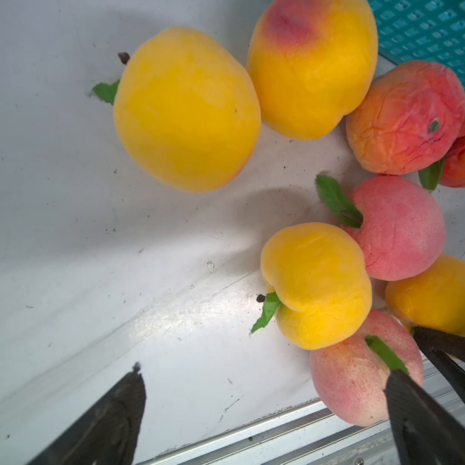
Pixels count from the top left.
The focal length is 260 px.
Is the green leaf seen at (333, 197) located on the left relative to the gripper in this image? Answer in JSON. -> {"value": false}
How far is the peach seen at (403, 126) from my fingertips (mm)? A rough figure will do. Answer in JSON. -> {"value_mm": 155}
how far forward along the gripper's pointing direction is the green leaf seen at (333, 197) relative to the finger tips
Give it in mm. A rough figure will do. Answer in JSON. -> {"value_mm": 136}
